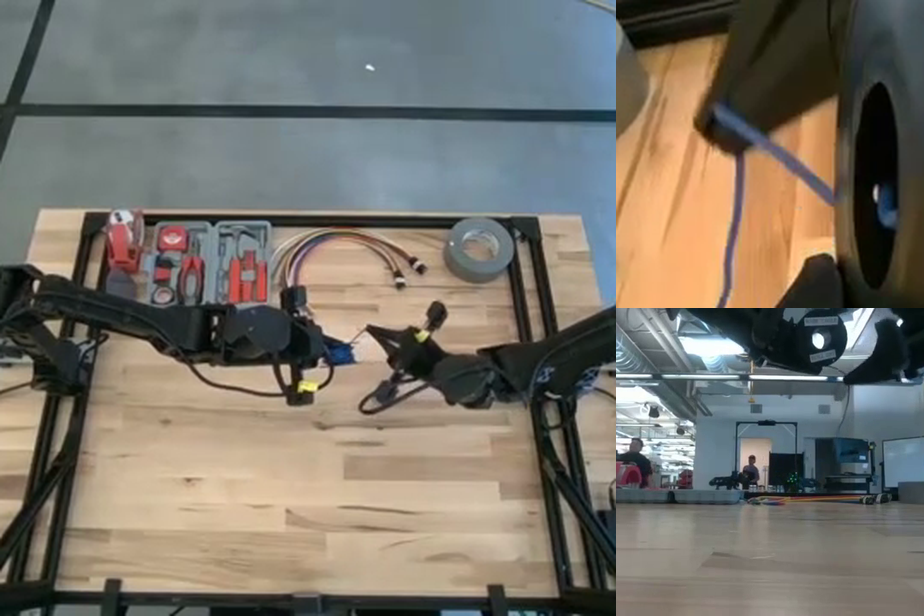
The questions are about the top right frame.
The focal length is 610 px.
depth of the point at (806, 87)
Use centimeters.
14.9
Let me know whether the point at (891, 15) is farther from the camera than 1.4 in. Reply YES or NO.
YES.
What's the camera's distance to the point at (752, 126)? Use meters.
0.147
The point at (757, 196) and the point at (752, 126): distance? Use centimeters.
25.2
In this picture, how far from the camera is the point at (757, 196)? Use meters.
0.396
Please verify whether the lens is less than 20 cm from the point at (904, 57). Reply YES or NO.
YES.
